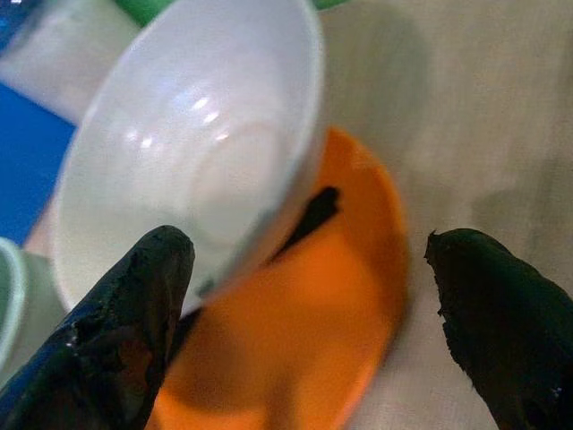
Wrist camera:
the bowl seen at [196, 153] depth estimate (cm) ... 20.9
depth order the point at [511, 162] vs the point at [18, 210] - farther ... point at [18, 210]
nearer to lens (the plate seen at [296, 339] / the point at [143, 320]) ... point at [143, 320]
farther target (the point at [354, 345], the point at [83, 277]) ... point at [83, 277]
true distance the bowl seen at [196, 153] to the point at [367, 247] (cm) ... 11.4
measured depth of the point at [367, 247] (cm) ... 15.1
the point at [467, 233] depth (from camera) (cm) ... 8.6
